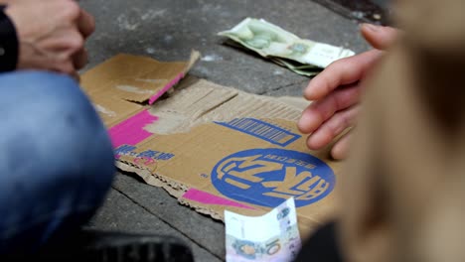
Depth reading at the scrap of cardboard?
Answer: 35 inches
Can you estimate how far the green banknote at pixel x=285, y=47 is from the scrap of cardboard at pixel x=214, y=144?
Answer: 9 inches
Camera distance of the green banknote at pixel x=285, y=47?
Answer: 43 inches
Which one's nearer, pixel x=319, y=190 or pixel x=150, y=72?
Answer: Pixel x=319, y=190
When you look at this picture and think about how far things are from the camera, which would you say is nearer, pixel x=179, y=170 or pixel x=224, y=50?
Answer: Pixel x=179, y=170
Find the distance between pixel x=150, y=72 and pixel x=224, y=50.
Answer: 5 inches
